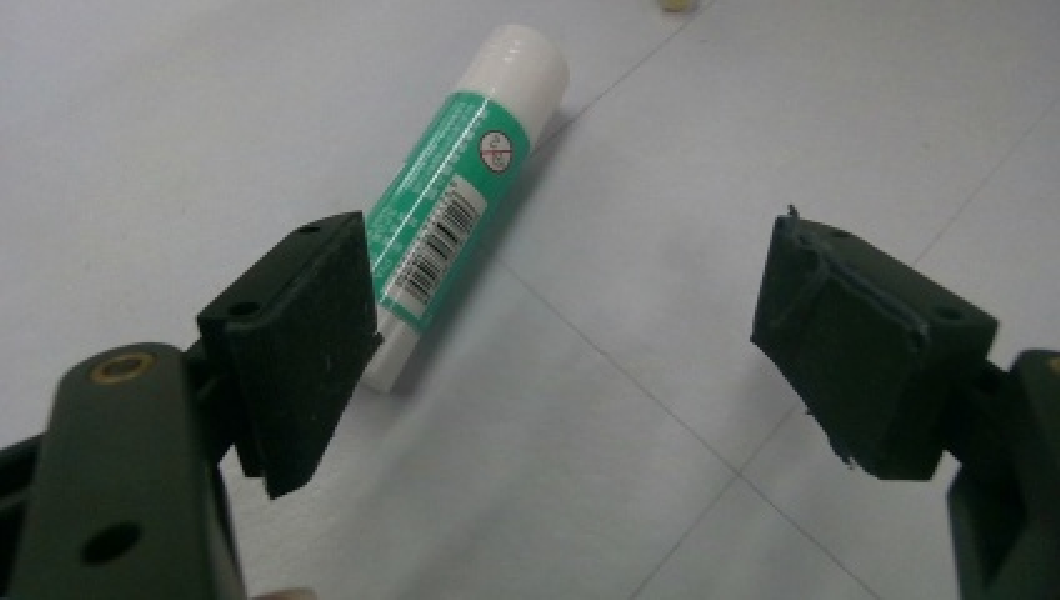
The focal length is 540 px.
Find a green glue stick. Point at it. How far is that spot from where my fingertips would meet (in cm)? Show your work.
Where the fingertips would meet: at (554, 276), depth ≈ 10.8 cm
Green glue stick: at (456, 206), depth ≈ 12.3 cm
Forward = object depth − fingertip depth = 12.3 − 10.8 = 1.5 cm
Right of the fingertips ≈ -2.1 cm
Down from the fingertips ≈ -1.7 cm
Straight-line distance = √(forward² + right² + down²) = √(1.5² + (-2.1)² + (-1.7)²) = 3.1 cm
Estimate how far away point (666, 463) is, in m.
0.115
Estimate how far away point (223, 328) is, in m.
0.069
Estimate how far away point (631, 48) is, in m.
0.165
